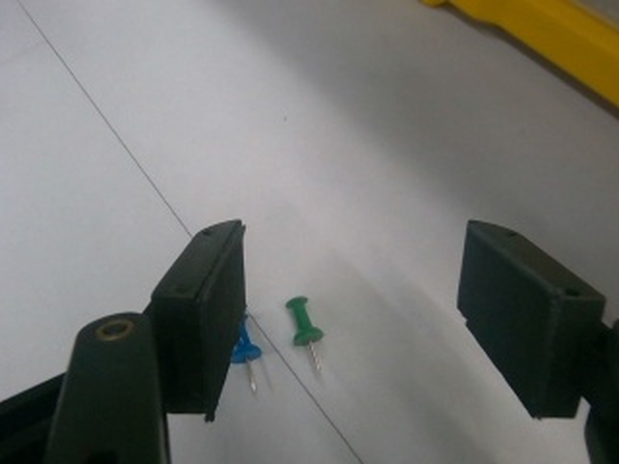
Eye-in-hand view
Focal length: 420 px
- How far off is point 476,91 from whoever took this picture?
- approx. 16 centimetres
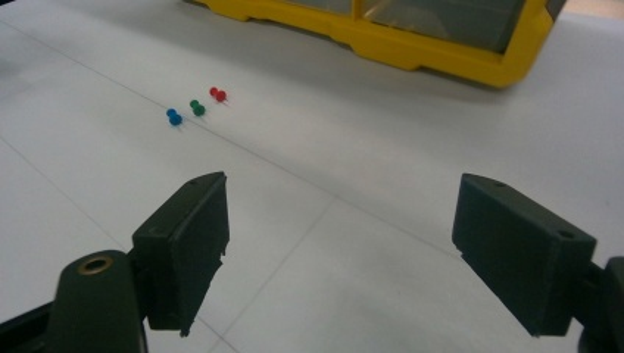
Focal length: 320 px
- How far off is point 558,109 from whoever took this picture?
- approx. 22 centimetres
